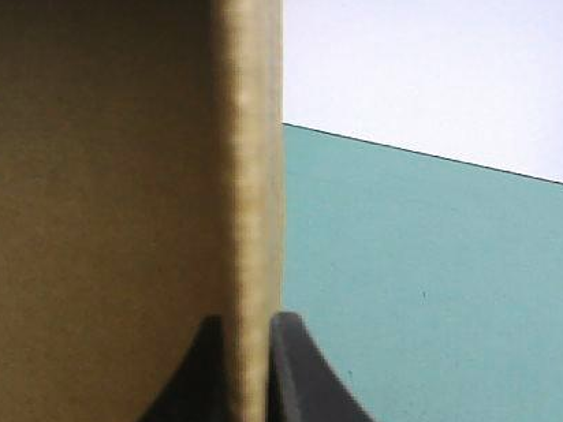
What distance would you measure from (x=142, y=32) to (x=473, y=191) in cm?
46.2

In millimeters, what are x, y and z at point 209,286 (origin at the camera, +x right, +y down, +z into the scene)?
(-19, 20, 178)

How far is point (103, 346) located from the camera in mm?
182

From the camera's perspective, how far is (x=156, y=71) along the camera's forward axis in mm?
168

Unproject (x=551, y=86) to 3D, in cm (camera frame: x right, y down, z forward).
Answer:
(24.0, -11.2, 61.8)

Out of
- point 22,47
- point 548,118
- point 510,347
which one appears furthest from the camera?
point 548,118

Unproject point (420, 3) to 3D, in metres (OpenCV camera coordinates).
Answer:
(0.127, -0.191, 0.624)

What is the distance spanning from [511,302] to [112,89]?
42.7cm

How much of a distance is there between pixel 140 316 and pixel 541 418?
0.379 m

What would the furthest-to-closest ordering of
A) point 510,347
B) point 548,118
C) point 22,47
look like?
1. point 548,118
2. point 510,347
3. point 22,47

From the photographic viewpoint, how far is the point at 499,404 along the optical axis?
1.564 feet

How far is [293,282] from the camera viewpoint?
51.3cm

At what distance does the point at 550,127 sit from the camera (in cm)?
61.1

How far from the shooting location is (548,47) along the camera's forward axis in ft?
2.042

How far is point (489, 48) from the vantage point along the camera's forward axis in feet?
2.032

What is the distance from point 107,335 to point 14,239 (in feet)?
0.117

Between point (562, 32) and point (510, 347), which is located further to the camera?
point (562, 32)

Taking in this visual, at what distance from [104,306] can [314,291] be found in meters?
0.341

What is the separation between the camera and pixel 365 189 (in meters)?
0.573

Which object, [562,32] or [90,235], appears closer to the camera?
[90,235]

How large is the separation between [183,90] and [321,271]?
0.366 metres

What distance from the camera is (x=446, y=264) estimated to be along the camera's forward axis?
1.766 feet
